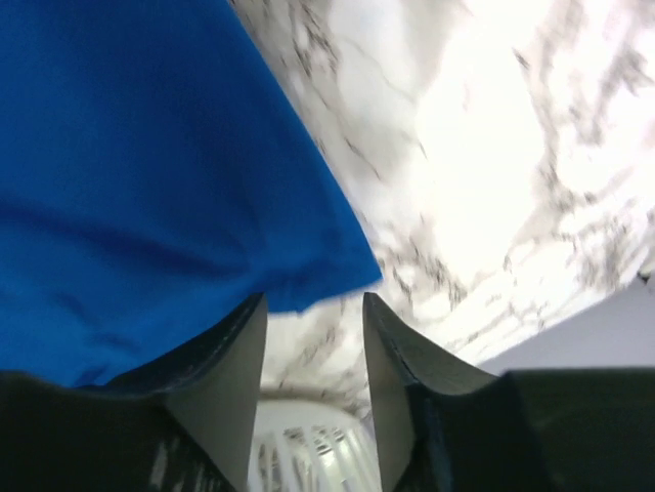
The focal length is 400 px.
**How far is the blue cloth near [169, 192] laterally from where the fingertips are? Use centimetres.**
4.6 centimetres left

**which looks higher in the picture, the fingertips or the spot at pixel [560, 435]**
the fingertips

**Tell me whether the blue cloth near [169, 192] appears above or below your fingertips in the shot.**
above

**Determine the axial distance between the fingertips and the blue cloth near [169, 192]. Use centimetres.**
1.6 centimetres

